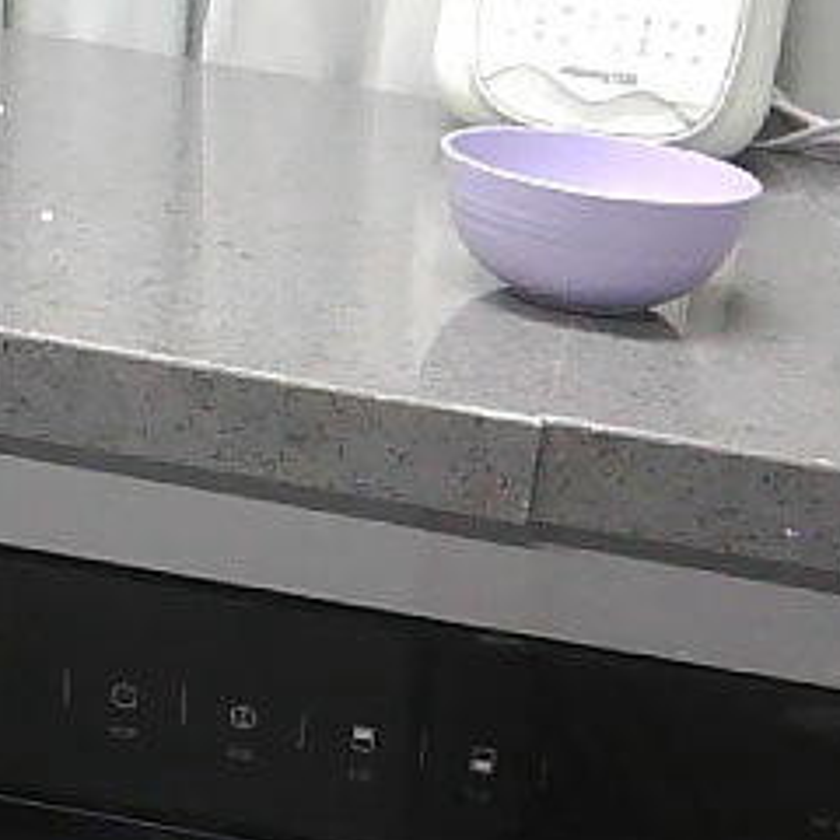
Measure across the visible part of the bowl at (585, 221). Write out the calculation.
Actual size ≈ 11.3 cm
Edges: (454, 203), (731, 243)
Apparent size = √((731 - 454)² + (243 - 203)²) = 280 px
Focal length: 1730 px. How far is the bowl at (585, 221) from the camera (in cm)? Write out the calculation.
Distance from the camera = focal length × actual size / apparent size = 1730 × 11.3 / 280 = 69.8 cm
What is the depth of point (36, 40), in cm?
119.3
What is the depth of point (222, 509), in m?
0.635
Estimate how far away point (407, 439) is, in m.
0.603
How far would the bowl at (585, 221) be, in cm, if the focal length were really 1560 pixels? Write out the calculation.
Distance from the camera = focal length × actual size / apparent size = 1560 × 11.3 / 280 = 63.0 cm
